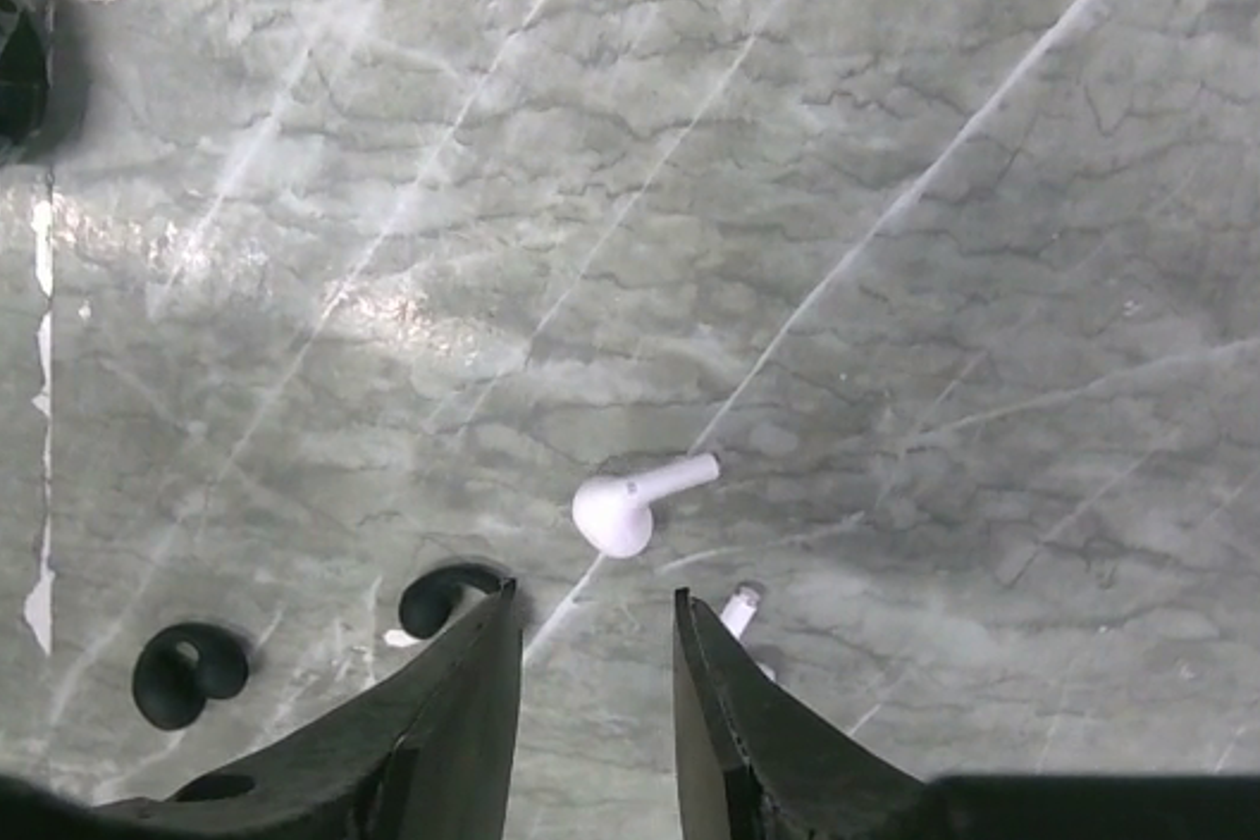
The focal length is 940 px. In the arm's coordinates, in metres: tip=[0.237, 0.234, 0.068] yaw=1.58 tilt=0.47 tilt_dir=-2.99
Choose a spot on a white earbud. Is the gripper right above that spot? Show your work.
White earbud: at (612, 507)
Going straight down, the gripper lands at: (623, 483)
Error right in the picture ~ -0.002 m
Error up in the picture ~ -0.005 m
Picture right, in the arm's axes = (cos(yaw), sin(yaw)) = (cos(1.58), sin(1.58)) = (-0.009, 1.000)
Picture up, in the arm's axes = (-sin(yaw), cos(yaw)) = (-1.000, -0.009)
Move = error right * picture right + error up * picture up = -0.002 * (-0.009, 1.000) + (-0.005) * (-1.000, -0.009) = (0.005, -0.002) m
Target = tip + move = (0.237, 0.234) + (0.005, -0.002) = (0.242, 0.232) m
Length of the move = sqrt(0.005**2 + (-0.002)**2) = 0.005 m
Lined up (within 0.02 m)? 0.005 < 0.02, so yes
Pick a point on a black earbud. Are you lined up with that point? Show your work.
Black earbud: at (192, 664)
Going straight down, the gripper lands at: (623, 483)
Error right in the picture ~ -0.101 m
Error up in the picture ~ -0.046 m
Picture right, in the arm's axes = (cos(yaw), sin(yaw)) = (cos(1.58), sin(1.58)) = (-0.009, 1.000)
Picture up, in the arm's axes = (-sin(yaw), cos(yaw)) = (-1.000, -0.009)
Move = error right * picture right + error up * picture up = -0.101 * (-0.009, 1.000) + (-0.046) * (-1.000, -0.009) = (0.047, -0.101) m
Target = tip + move = (0.237, 0.234) + (0.047, -0.101) = (0.284, 0.133) m
Length of the move = sqrt(0.047**2 + (-0.101)**2) = 0.111 m
Lined up (within 0.02 m)? 0.111 >= 0.02, so no
